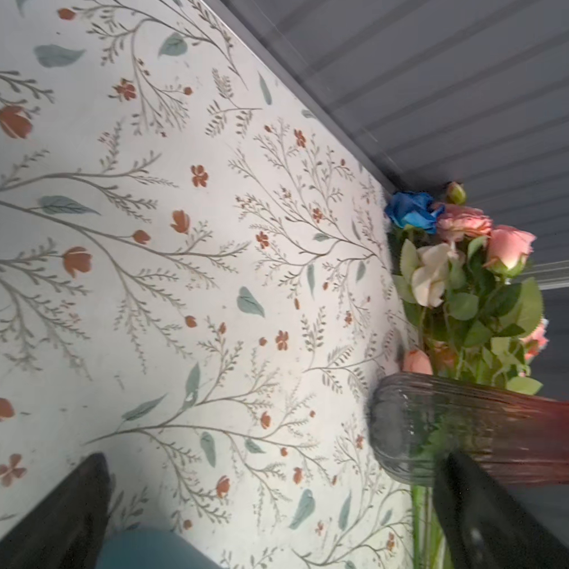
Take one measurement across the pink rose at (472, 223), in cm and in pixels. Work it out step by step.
Actual size ~ 6.7 cm
Endpoints: (437, 223), (491, 223)
Apparent size = 491 - 437 = 54 px
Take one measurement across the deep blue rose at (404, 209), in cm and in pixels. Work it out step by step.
Actual size ~ 6.4 cm
Endpoints: (387, 206), (438, 215)
Apparent size = sqrt((438 - 387)**2 + (215 - 206)**2) = 52 px
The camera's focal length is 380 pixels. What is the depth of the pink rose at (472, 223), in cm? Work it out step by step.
Distance from the camera = focal length * actual size / apparent size = 380 * 6.7 / 54 = 47.1 cm
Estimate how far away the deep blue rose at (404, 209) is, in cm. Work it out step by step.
Distance from the camera = focal length * actual size / apparent size = 380 * 6.4 / 52 = 46.8 cm
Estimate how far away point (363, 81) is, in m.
0.43
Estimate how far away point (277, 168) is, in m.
0.35
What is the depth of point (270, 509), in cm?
27.9
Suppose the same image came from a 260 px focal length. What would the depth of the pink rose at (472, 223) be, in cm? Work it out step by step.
Distance from the camera = focal length * actual size / apparent size = 260 * 6.7 / 54 = 32.3 cm
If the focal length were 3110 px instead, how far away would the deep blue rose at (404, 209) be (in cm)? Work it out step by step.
Distance from the camera = focal length * actual size / apparent size = 3110 * 6.4 / 52 = 382.8 cm
